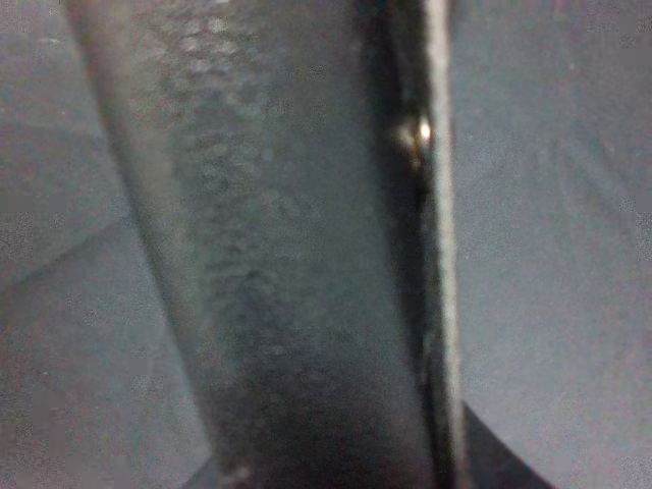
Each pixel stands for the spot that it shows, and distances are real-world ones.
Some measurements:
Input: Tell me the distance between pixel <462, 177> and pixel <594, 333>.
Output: 11.6cm
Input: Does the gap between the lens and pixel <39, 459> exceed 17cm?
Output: Yep
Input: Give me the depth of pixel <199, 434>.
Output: 33.9cm
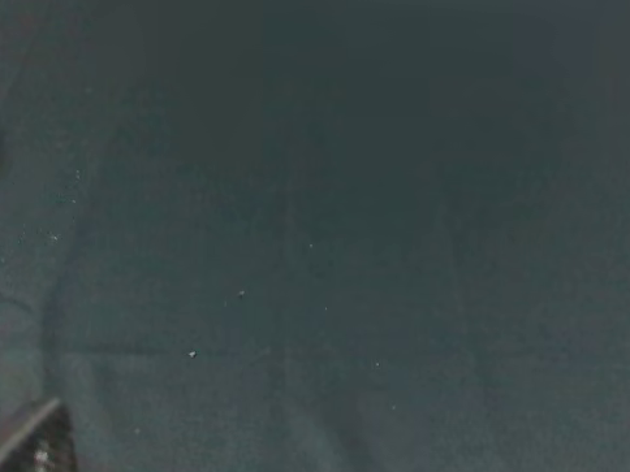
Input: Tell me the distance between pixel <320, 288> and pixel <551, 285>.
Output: 13.0cm
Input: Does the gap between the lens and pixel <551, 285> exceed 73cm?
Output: Nope
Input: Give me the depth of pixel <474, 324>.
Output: 42.6cm
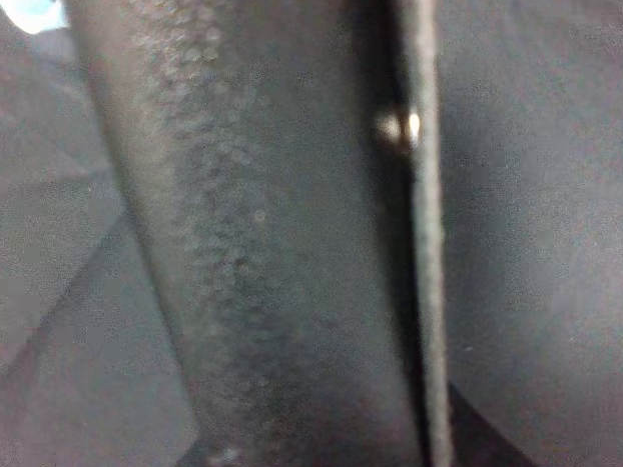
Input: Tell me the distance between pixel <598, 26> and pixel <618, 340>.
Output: 15.2cm
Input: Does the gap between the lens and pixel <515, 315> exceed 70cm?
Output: Nope
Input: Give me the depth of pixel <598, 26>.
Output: 27.3cm
